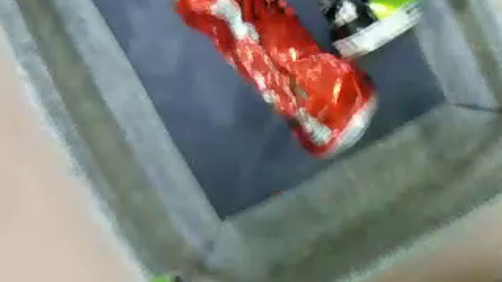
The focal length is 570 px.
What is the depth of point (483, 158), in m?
0.310
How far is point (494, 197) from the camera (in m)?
0.272
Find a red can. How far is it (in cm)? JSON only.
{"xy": [273, 48], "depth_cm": 29.9}
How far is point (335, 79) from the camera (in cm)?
30.0
